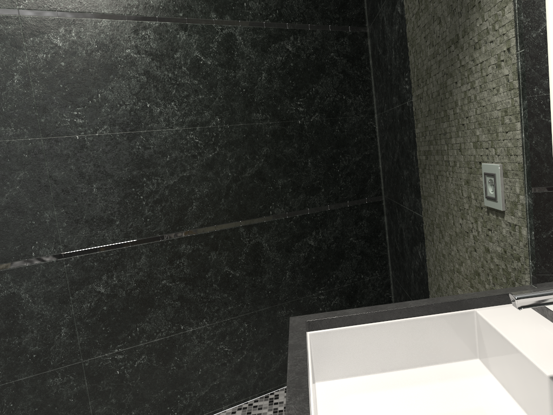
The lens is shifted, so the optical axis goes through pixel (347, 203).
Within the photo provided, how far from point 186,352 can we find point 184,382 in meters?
0.17

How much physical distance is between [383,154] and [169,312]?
1.61 meters

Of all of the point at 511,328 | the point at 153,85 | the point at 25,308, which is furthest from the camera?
the point at 153,85

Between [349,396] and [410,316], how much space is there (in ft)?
0.76

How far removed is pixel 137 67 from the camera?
94.4 inches

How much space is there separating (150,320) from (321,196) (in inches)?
47.6

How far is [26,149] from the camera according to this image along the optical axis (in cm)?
217

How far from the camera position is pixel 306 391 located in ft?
2.59

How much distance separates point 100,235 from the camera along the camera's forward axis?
7.70 ft

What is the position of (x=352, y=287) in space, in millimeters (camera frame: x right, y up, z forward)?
(34, -559, 3172)

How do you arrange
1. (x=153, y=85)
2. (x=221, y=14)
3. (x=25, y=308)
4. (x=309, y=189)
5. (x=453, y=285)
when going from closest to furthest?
(x=453, y=285), (x=25, y=308), (x=153, y=85), (x=221, y=14), (x=309, y=189)

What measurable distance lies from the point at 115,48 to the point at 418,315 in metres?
2.06

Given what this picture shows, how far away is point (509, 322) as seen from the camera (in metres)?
1.05

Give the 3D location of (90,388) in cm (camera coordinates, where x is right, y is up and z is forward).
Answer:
(-128, -92, 236)

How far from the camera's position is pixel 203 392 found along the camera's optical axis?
2664 millimetres

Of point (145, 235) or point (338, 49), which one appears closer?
point (145, 235)

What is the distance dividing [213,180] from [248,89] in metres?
0.56

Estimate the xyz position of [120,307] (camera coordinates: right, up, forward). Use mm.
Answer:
(-1159, -527, 2412)

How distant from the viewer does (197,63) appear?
2.55 metres

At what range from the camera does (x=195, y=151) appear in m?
2.57

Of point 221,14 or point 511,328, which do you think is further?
point 221,14

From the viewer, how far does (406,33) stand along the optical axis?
214 centimetres
